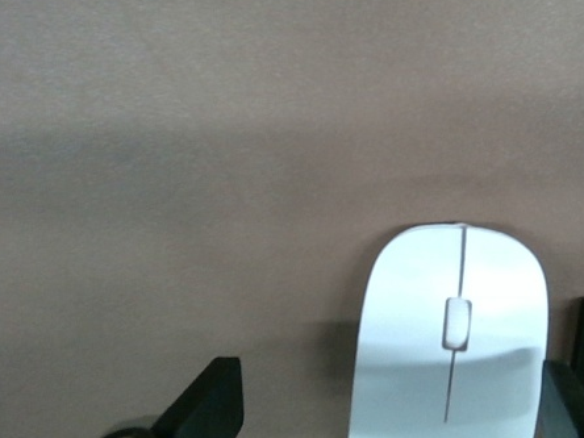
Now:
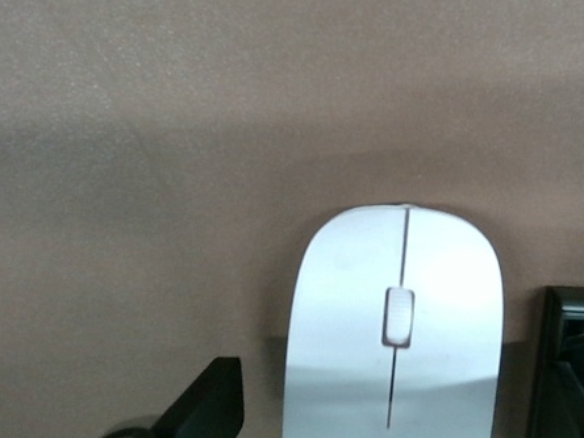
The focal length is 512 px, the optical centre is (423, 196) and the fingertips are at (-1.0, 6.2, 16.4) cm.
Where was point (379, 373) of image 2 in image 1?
[438, 374]
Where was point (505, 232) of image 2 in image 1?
[546, 247]
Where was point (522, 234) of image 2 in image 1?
[561, 250]
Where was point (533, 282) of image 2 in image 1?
[570, 293]
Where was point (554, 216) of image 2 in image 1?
out of view
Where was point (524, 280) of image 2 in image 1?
[562, 291]
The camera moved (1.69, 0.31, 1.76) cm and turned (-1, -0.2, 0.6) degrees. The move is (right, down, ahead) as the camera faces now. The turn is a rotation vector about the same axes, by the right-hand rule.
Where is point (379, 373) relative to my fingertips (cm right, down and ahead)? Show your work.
In image 1: (438, 374)
Lens distortion: small
With the camera's turn undone = (438, 374) rotated by (1, 0.2, -0.6) degrees = (442, 364)
Parallax in x = 442 - 379 = 63 px
Pixels from centre = 442 - 423 = 19 px
Depth = (focal length * move right - pixels from centre * move ahead) / parallax = (512 * 1.69 - 19 * 1.76) / 63 = (865.28 - 33.44) / 63 = 831.84 / 63 = 13.2 cm
Right of the camera = (x - centre x) * depth / focal length = (379 - 423) * 13.2 / 512 = -1.1 cm
Down from the camera = (y - centre y) * depth / focal length = (373 - 196) * 13.2 / 512 = 4.6 cm
From the fingertips = (right, down, depth) - fingertips = (-1.1, 4.6, 13.2) - (-1.0, 6.2, 16.4) = (-0.1, -1.6, -3.2) cm
Would the fingertips close on that exact spot? no
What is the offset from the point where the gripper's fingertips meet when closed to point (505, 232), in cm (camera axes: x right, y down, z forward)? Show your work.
In image 1: (546, 247)
Lens distortion: small
With the camera's turn undone = (546, 247) rotated by (1, 0.2, -0.6) degrees = (548, 237)
Parallax in x = 548 - 505 = 43 px
Pixels from centre = 548 - 423 = 125 px
Depth = (focal length * move right - pixels from centre * move ahead) / parallax = (512 * 1.69 - 125 * 1.76) / 43 = (865.28 - 220) / 43 = 645.28 / 43 = 15.0 cm
Right of the camera = (x - centre x) * depth / focal length = (505 - 423) * 15.0 / 512 = 2.4 cm
Down from the camera = (y - centre y) * depth / focal length = (232 - 196) * 15.0 / 512 = 1.1 cm
From the fingertips = (right, down, depth) - fingertips = (2.4, 1.1, 15.0) - (-1.0, 6.2, 16.4) = (3.4, -5.1, -1.4) cm
Would the fingertips close on that exact spot? no
